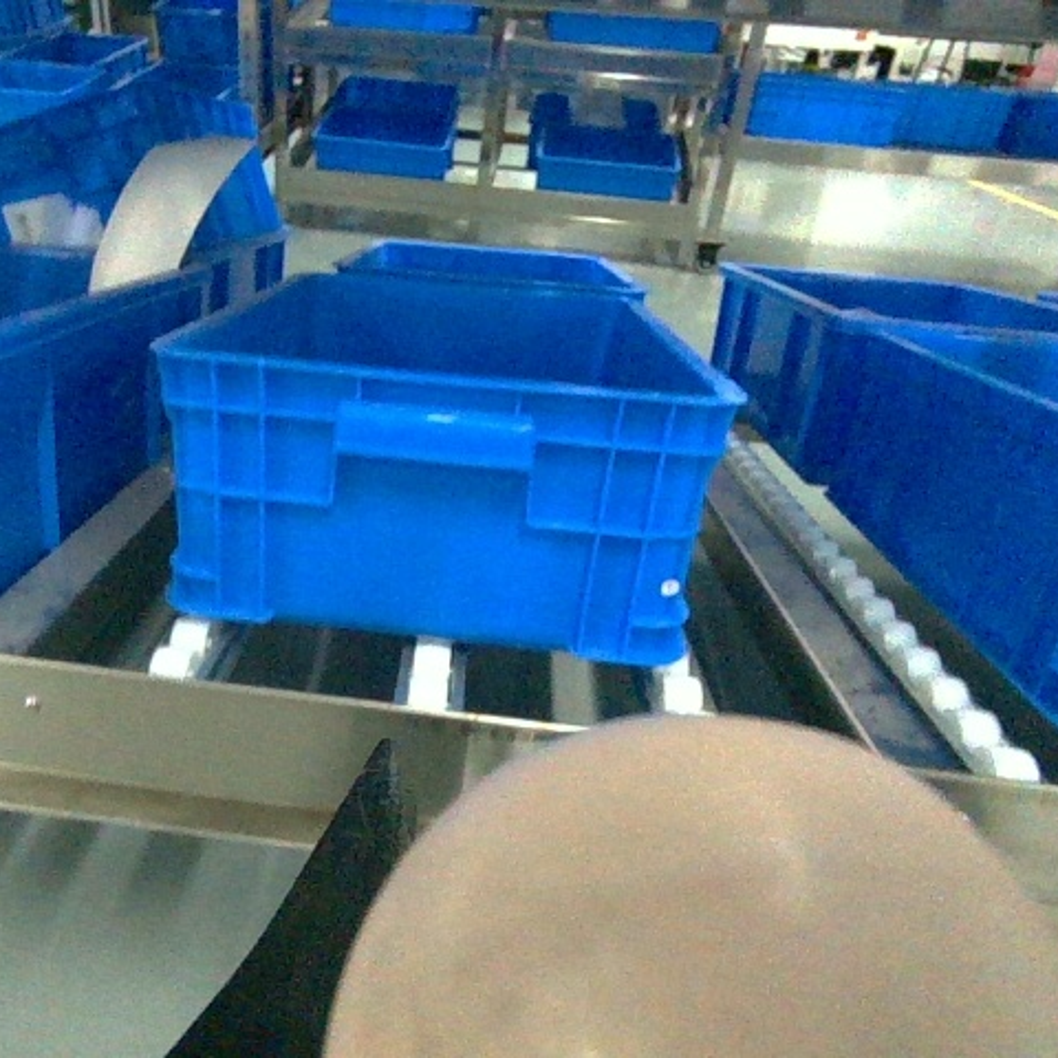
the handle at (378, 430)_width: 0.03 metres.
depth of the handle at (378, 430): 0.47 metres.
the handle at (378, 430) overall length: 0.10 metres.
